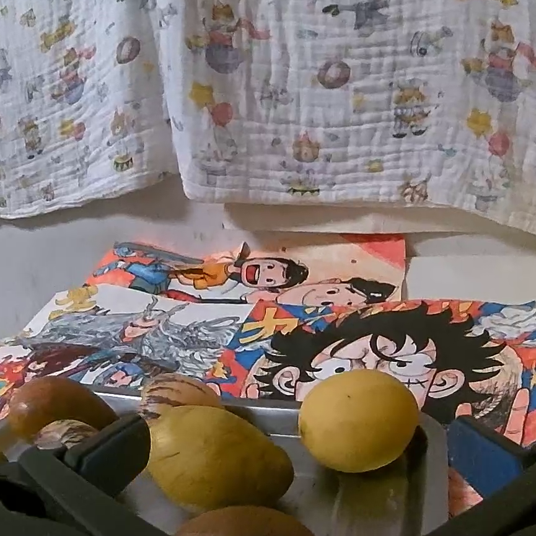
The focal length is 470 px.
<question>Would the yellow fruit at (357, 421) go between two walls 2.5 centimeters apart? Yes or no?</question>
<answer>No</answer>
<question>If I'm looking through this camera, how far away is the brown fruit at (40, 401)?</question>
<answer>25 centimeters</answer>
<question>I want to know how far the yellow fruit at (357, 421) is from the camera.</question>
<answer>22 centimeters</answer>
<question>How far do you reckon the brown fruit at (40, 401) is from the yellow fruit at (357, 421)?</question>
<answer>19 centimeters</answer>
